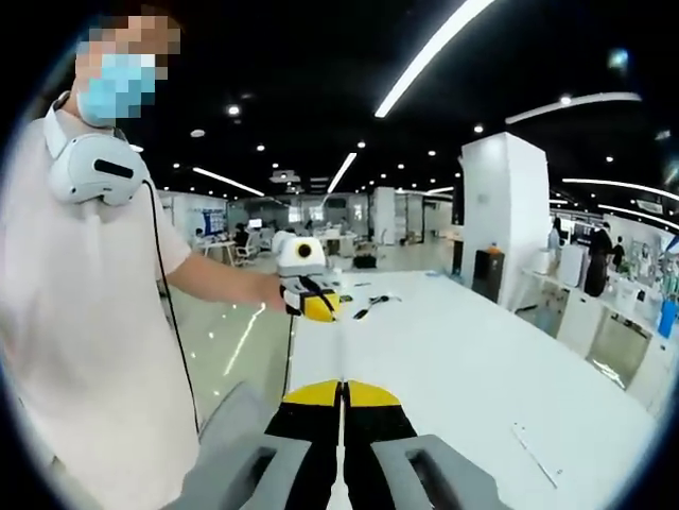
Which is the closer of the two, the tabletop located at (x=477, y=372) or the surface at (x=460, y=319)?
tabletop located at (x=477, y=372)
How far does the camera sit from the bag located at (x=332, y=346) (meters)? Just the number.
0.83
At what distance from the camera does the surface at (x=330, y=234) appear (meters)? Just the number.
5.74
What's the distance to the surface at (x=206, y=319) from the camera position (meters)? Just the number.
2.98
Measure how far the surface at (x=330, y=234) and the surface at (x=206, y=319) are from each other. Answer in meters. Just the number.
3.73
